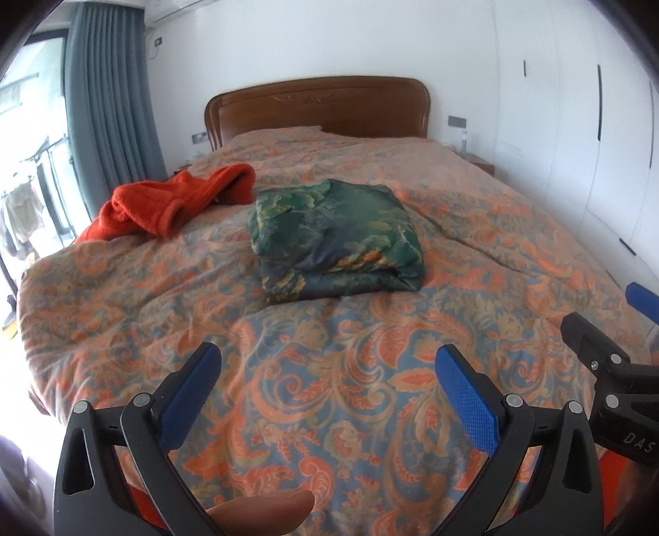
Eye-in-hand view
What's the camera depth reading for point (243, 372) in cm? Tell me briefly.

The depth of point (243, 372) is 29.3 centimeters.

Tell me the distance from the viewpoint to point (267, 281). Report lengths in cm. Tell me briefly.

Point (267, 281) appears at a camera distance of 39.7 centimeters.

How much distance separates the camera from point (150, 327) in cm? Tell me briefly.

Along the camera's viewing axis, point (150, 327) is 34.0 centimeters out.

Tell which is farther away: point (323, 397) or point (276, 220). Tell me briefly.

Between point (323, 397) and point (276, 220), the object deeper in the scene is point (276, 220).

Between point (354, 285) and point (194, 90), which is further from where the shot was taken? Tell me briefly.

Out of point (194, 90) and point (354, 285), the one further from the camera is point (194, 90).

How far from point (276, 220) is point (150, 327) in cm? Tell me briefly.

Between point (150, 327) and point (276, 220), the distance is 27.6 centimeters.

